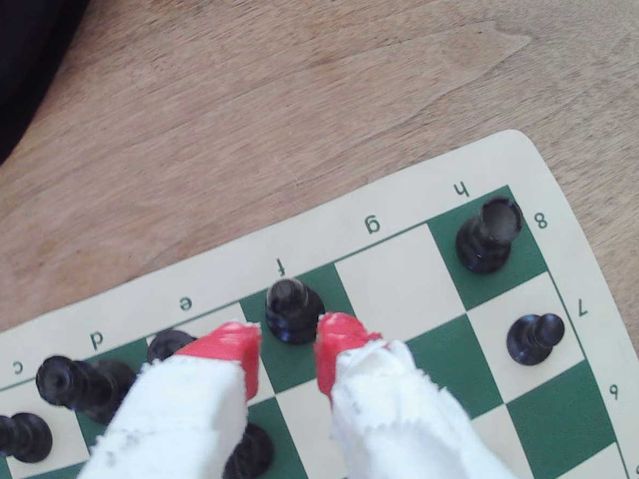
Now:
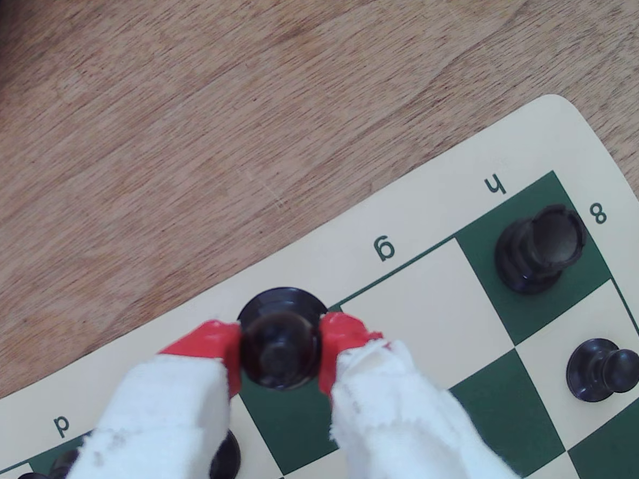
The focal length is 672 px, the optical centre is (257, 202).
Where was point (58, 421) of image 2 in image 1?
[94, 336]
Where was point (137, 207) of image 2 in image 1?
[186, 173]
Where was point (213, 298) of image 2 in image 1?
[236, 248]
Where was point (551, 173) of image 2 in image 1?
[506, 186]
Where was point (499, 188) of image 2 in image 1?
[464, 192]
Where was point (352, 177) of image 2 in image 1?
[355, 171]
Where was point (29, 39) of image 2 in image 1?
[112, 35]
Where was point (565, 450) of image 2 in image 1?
[504, 403]
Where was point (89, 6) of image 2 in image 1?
[165, 18]
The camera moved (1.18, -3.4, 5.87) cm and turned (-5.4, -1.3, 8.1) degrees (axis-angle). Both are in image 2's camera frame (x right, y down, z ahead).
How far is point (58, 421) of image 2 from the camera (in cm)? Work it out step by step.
In image 1: (94, 336)
Lens distortion: too large to triangulate
Estimated depth ≈ 19.2 cm
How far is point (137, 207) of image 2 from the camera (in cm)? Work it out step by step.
In image 1: (186, 173)
Lens distortion: small
With the camera's turn undone = (186, 173) rotated by (5.4, 1.3, -8.1) degrees = (193, 119)
Shift in y = 119 − 207 = -88 px
Pixels from centre = 119 − 202 = -83 px
Depth = (focal length × move down − pixels from centre × move ahead) / shift = (672 × (-3.4) − (-83) × 5.87) / (-88) = (-2284.8 − (-487.21)) / (-88) = -1797.59 / (-88) = 20.4 cm
